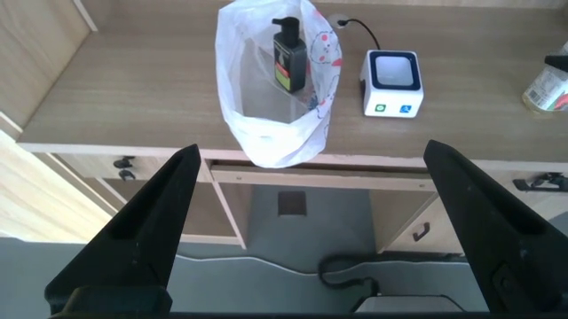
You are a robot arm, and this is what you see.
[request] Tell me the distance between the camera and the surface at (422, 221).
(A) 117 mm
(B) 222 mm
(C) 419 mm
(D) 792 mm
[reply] (D)
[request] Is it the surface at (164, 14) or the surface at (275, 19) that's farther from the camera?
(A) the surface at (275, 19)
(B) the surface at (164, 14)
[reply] (B)
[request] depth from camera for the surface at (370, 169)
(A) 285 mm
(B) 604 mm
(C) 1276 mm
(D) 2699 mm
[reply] (B)
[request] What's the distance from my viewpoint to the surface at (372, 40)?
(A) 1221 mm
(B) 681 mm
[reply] (B)
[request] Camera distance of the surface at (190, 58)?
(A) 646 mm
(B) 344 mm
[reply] (A)
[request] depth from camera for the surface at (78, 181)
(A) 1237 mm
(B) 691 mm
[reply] (B)
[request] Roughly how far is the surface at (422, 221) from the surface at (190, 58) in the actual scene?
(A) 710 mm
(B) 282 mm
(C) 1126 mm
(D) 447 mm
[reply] (A)
